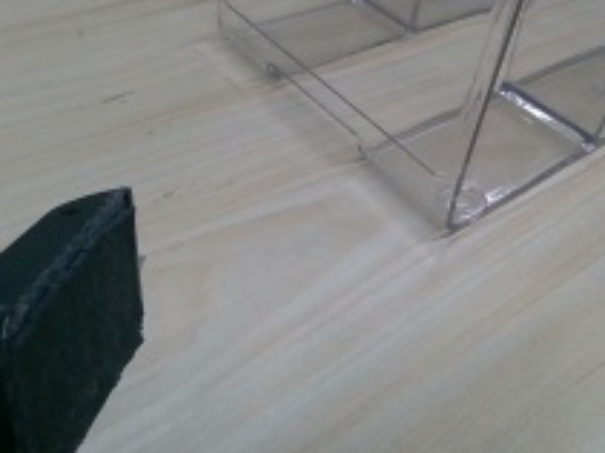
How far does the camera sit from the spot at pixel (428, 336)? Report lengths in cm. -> 17.8 centimetres
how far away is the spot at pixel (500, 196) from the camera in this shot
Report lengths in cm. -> 22.0 centimetres
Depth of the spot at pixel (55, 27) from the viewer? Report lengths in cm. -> 27.8 centimetres
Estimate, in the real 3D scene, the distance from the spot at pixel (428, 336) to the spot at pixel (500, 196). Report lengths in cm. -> 6.9 centimetres
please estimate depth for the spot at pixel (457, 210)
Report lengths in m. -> 0.212 metres
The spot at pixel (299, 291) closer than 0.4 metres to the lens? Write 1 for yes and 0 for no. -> 1
